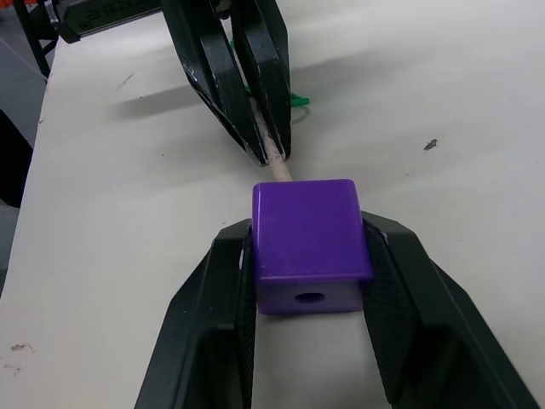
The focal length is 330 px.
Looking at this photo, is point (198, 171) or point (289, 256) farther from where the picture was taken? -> My answer is point (198, 171).
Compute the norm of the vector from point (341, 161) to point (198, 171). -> About 57 millimetres apart.
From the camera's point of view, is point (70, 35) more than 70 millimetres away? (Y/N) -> Y
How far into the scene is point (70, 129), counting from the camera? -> Approximately 164 millimetres.
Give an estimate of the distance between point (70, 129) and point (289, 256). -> The distance is about 142 millimetres.
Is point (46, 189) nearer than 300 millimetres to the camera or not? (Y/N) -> Y
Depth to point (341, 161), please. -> Looks like 132 millimetres.
